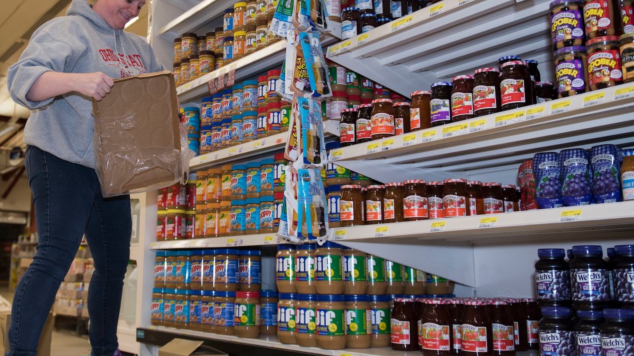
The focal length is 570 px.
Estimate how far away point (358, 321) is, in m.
2.418
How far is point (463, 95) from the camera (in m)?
2.156
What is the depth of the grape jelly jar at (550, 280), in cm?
199.1
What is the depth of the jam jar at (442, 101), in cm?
224.4
